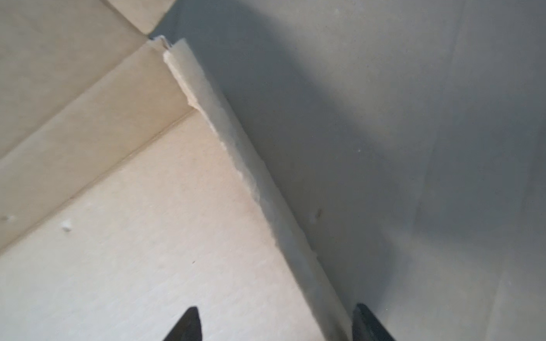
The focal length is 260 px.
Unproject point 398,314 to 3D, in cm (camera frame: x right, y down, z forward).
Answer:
(7.1, 7.6, 14.9)

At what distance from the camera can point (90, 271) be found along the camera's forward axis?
0.17 metres

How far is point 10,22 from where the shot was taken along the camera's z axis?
0.07 metres

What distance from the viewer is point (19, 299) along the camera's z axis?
0.596 ft

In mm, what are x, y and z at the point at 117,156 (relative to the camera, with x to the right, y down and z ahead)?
(-95, -8, 160)

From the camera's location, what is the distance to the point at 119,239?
0.17 m

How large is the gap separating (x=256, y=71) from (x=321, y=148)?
58 mm

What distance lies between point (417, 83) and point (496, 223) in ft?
0.27

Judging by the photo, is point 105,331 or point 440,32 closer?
point 440,32

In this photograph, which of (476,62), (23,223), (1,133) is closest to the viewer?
(1,133)

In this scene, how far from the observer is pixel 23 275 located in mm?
181

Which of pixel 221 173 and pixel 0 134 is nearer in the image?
pixel 0 134

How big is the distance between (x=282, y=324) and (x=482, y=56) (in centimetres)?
18.1

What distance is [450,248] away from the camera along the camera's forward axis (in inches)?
5.72

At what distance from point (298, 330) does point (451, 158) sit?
0.13m

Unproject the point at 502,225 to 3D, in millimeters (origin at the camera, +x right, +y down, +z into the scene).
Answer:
(124, 28, 142)

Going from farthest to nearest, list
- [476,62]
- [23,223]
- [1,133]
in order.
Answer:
[23,223] → [476,62] → [1,133]

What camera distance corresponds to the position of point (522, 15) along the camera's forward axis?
141 millimetres

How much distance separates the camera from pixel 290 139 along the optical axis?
156 mm

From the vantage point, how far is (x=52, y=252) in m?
0.18

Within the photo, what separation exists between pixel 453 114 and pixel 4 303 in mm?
312

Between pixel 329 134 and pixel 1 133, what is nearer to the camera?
pixel 1 133

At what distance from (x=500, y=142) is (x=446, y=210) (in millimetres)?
45
